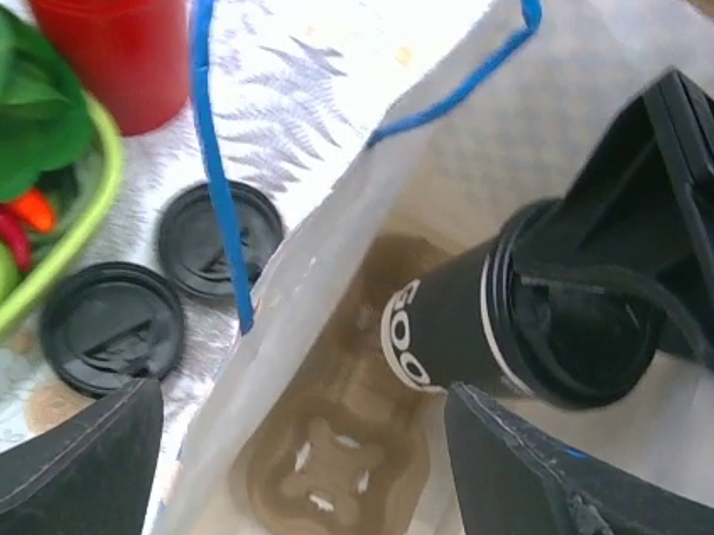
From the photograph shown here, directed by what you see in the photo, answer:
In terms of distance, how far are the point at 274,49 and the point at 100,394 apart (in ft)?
1.017

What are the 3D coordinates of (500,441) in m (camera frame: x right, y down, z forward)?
(0.024, 0.029, 0.111)

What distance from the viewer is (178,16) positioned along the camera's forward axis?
1.412 feet

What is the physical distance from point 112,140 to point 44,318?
0.396 feet

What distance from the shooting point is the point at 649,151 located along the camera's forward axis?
201 millimetres

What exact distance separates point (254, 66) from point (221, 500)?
33.6 centimetres

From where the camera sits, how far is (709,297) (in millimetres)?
165

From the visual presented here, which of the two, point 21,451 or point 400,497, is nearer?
point 21,451

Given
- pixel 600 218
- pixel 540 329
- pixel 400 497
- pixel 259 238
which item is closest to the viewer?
pixel 600 218

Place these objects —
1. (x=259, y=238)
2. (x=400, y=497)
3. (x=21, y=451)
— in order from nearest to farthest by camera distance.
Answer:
(x=21, y=451) → (x=400, y=497) → (x=259, y=238)

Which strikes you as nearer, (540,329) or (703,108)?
(703,108)

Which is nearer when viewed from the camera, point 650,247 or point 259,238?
point 650,247

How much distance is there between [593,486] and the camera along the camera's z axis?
87 mm

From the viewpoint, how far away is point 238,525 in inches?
16.62

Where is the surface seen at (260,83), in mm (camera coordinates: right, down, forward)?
(-77, -146, 536)

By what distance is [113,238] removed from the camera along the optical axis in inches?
18.59

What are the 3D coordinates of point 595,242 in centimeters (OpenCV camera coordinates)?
(7.7, -0.8, 22.1)

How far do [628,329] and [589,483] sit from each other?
0.206 meters

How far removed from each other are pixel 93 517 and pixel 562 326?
0.657 feet

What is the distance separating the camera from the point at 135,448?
127mm

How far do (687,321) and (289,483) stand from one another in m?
0.328

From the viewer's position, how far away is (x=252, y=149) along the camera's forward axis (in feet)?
1.692

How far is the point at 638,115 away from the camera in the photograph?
0.212 metres
